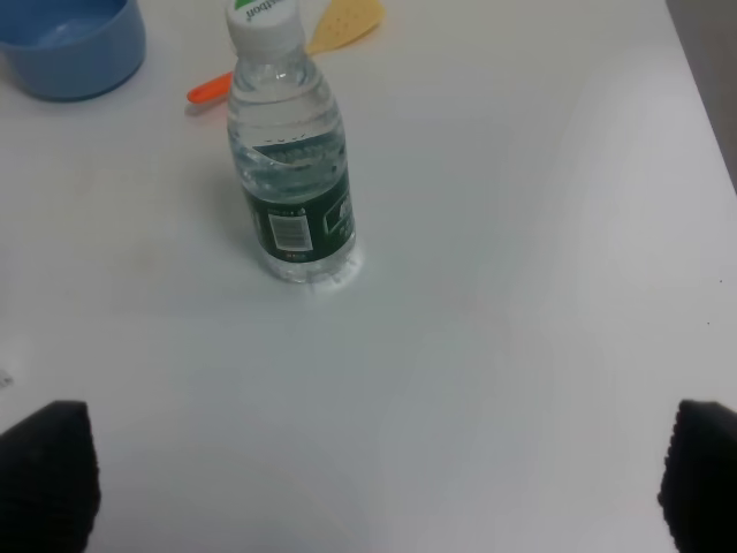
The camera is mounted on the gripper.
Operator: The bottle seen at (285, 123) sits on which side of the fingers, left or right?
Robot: The bottle seen at (285, 123)? left.
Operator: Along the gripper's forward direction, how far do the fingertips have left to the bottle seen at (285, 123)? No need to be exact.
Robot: About 0.24 meters along the axis.
